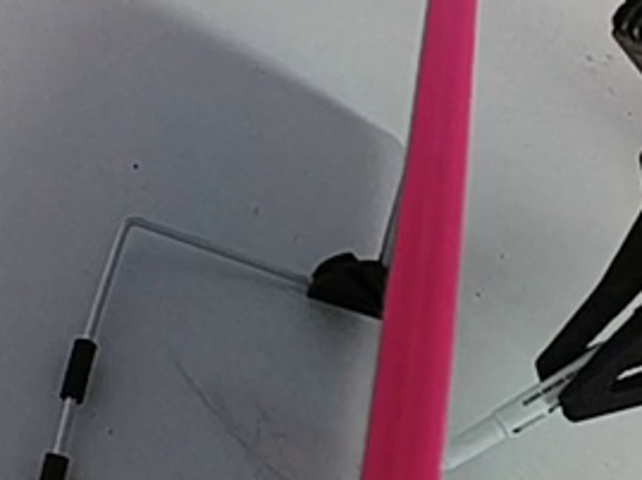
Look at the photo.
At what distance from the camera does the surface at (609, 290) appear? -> 9.9 in
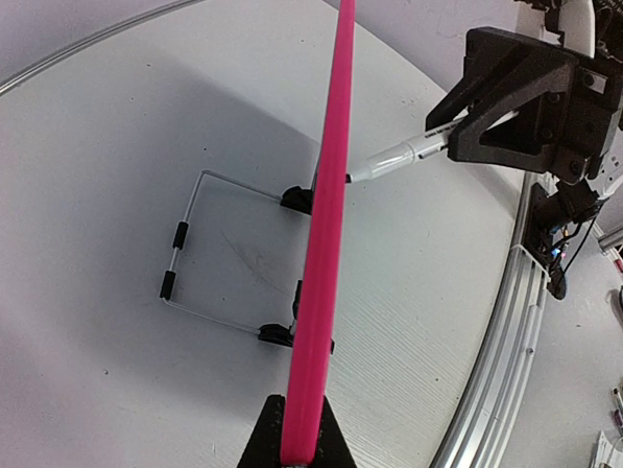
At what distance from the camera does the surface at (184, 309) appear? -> 12.5 in
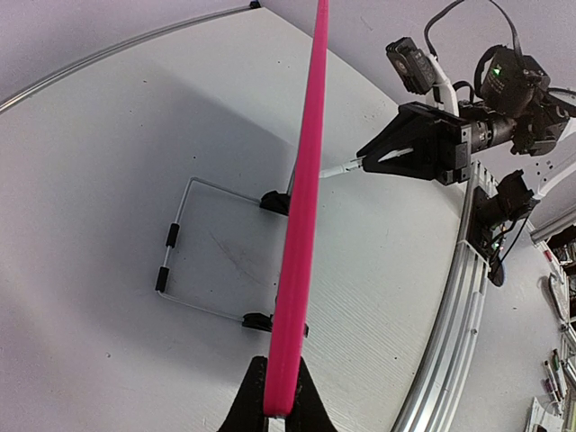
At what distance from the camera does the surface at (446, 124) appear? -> 10.3 in
